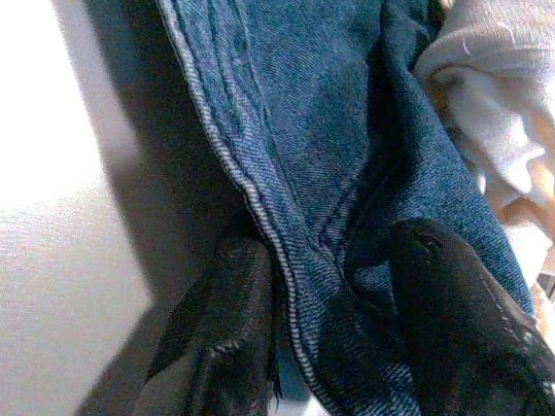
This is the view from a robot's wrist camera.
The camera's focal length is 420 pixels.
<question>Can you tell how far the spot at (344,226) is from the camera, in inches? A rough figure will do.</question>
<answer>4 inches.</answer>
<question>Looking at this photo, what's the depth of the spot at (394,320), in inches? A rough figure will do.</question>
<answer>4 inches.</answer>
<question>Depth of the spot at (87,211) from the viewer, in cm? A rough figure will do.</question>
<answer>9 centimeters.</answer>
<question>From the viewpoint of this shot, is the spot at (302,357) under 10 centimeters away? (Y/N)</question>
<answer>Y.</answer>
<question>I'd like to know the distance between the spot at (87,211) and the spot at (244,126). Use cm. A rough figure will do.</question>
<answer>4 centimeters.</answer>
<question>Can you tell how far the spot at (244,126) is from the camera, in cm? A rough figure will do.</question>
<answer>9 centimeters.</answer>
